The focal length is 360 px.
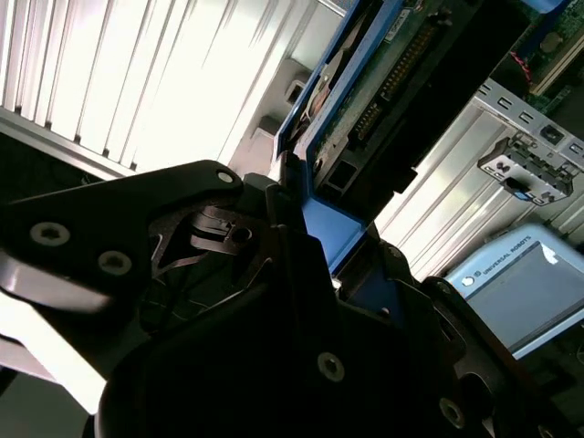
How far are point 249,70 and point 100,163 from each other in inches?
9.84

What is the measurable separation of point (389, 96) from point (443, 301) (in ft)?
0.23

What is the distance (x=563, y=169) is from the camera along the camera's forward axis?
34.7 cm

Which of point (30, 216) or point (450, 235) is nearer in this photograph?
point (30, 216)

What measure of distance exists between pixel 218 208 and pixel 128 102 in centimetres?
42.6

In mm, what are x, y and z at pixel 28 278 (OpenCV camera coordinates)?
(-46, 11, 63)

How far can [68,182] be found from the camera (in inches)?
56.76

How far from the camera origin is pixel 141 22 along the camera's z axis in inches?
16.18

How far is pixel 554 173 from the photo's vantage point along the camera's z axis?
34.8 cm

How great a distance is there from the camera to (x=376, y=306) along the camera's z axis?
0.354ft

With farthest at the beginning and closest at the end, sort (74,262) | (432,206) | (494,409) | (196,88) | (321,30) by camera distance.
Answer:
(432,206)
(196,88)
(321,30)
(494,409)
(74,262)

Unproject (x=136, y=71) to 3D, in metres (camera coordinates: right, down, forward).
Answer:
(-0.189, -0.179, 0.440)

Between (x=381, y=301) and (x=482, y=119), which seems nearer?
(x=381, y=301)

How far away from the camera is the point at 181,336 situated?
6.7 centimetres

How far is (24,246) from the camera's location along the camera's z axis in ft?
0.21

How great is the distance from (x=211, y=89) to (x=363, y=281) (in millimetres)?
389

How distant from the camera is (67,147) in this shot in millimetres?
493

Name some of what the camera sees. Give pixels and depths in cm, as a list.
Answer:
- disk (383, 82): 11.9 cm
